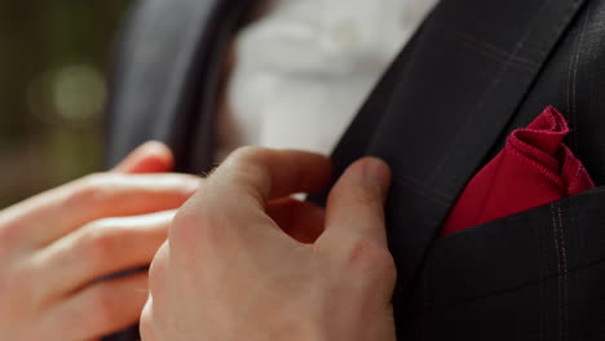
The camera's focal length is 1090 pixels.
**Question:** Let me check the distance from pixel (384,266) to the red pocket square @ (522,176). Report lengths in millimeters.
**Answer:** Approx. 77 millimeters.

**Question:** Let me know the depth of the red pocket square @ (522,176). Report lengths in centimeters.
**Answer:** Approx. 50.7 centimeters.

